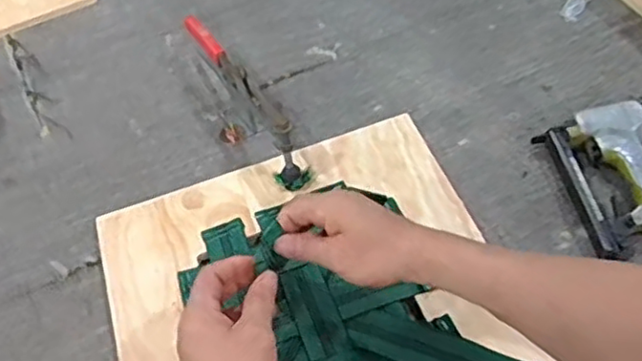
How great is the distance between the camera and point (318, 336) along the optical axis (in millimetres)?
660

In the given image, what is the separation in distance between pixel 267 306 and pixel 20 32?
28.81 inches

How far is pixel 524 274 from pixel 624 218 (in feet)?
0.981

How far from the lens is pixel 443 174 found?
78.1 centimetres

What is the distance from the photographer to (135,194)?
81.9cm

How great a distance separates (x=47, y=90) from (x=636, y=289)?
812 mm

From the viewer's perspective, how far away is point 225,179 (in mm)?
798

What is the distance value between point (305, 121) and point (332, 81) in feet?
0.269

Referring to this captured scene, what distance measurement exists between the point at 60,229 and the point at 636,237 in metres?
0.668

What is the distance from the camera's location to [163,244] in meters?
0.748

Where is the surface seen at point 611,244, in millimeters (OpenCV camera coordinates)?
(310, 69, 695)

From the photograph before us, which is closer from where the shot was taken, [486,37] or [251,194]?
[251,194]

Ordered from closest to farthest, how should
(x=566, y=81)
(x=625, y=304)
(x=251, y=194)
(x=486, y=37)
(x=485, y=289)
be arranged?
(x=625, y=304), (x=485, y=289), (x=251, y=194), (x=566, y=81), (x=486, y=37)

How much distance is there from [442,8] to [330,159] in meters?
0.355

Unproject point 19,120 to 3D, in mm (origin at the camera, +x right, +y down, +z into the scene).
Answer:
(-415, -82, 917)

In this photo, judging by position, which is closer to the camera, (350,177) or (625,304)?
(625,304)

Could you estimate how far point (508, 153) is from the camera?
2.661ft

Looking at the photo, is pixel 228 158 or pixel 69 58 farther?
pixel 69 58

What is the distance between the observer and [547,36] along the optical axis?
93.4 centimetres

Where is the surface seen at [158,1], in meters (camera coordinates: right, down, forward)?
(-0.258, -0.284, 1.055)

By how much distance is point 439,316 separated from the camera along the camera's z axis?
66.4 centimetres

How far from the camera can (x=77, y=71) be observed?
970 mm

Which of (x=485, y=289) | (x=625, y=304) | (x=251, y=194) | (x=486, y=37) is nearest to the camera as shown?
(x=625, y=304)
